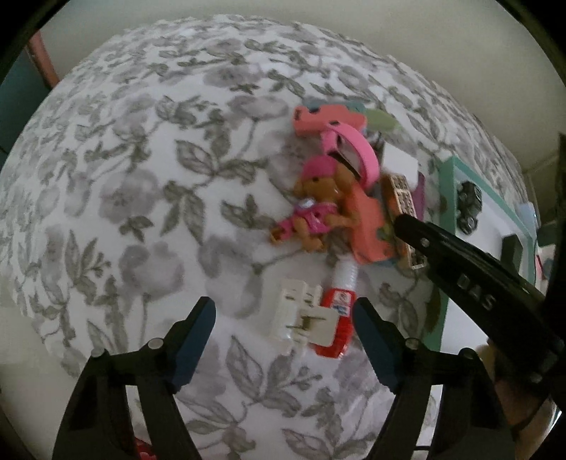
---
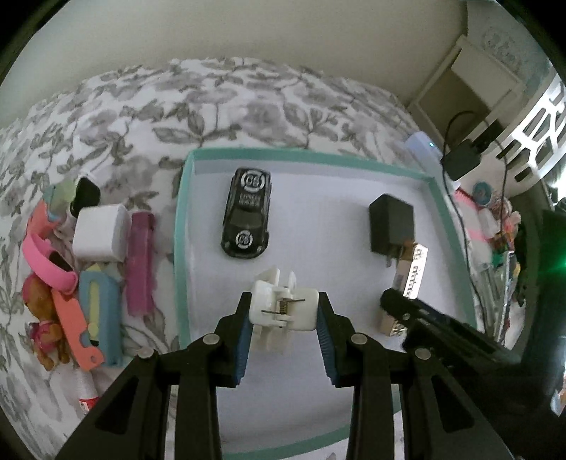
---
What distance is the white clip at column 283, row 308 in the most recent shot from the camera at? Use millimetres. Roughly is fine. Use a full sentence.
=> From where the picture was taken, the white clip at column 283, row 308 in the most recent shot is about 111 millimeters away.
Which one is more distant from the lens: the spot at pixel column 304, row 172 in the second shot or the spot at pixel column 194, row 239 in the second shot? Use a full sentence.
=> As for the spot at pixel column 304, row 172 in the second shot and the spot at pixel column 194, row 239 in the second shot, the farther away is the spot at pixel column 304, row 172 in the second shot.
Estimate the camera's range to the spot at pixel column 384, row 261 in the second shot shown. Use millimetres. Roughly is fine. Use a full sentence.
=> The camera's distance to the spot at pixel column 384, row 261 in the second shot shown comes out to 192 millimeters.
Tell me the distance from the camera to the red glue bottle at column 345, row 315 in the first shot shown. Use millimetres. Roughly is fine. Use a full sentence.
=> Seen from the camera, the red glue bottle at column 345, row 315 in the first shot shown lies at a depth of 144 millimeters.
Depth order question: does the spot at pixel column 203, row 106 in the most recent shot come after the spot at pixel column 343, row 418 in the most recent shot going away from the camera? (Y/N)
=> Y
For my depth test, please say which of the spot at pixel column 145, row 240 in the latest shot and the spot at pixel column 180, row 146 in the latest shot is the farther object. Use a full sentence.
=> Between the spot at pixel column 180, row 146 in the latest shot and the spot at pixel column 145, row 240 in the latest shot, the one that lies farther from the camera is the spot at pixel column 180, row 146 in the latest shot.
